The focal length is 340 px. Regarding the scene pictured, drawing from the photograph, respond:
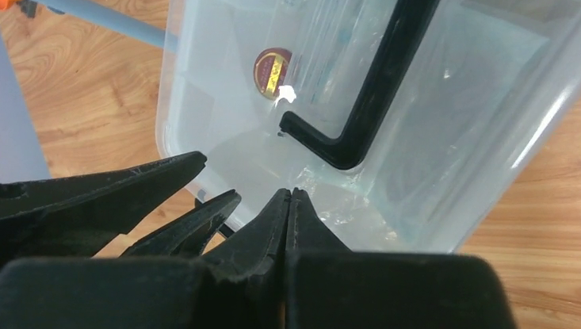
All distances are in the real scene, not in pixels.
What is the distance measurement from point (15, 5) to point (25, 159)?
31.0cm

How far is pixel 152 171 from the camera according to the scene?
15.5 centimetres

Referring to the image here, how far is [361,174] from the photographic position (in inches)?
6.18

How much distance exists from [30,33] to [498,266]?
71.3 cm

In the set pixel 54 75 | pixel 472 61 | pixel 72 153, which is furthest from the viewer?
pixel 72 153

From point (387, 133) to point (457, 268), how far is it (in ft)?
0.365

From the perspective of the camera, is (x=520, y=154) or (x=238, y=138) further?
(x=238, y=138)

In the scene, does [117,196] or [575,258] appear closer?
[117,196]

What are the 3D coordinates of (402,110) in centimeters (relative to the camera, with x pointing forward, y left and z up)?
(13.3, -4.5, 2.1)

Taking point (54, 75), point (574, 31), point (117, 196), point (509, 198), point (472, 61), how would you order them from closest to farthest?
point (574, 31) < point (472, 61) < point (117, 196) < point (509, 198) < point (54, 75)

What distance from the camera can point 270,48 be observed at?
165 mm

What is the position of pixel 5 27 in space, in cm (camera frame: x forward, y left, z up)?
(60.3, 49.8, 24.1)

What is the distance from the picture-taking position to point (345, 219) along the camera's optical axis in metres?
0.169

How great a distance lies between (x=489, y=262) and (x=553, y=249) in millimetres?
41

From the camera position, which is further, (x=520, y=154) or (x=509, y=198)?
(x=509, y=198)

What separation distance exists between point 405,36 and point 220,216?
0.375 feet

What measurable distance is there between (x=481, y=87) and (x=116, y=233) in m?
0.163

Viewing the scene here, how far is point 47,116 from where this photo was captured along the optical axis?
1.990ft

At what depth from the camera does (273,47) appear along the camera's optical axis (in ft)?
0.537

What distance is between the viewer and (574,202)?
202 millimetres

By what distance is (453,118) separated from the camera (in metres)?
0.119

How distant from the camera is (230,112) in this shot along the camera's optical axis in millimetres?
189

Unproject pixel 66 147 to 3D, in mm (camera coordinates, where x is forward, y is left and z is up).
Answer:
(597, 386, 30)
